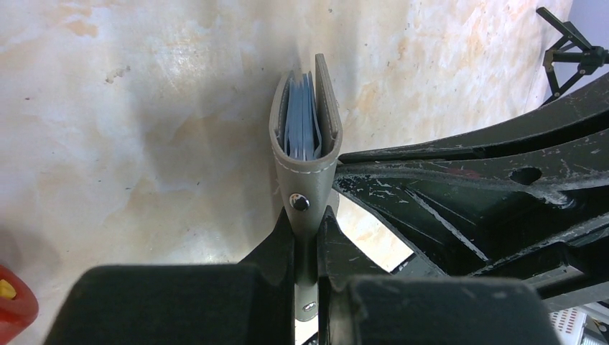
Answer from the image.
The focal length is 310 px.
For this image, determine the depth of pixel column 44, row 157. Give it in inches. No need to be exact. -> 4
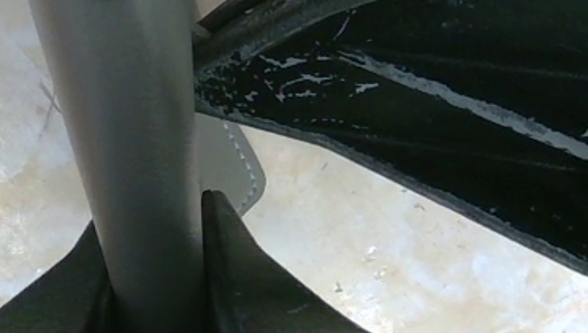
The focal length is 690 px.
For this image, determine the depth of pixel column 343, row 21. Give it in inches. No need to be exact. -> 4
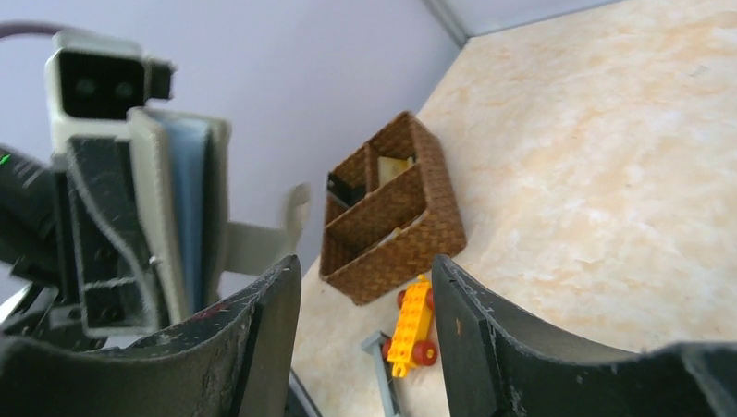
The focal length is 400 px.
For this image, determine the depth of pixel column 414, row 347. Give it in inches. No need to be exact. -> 17
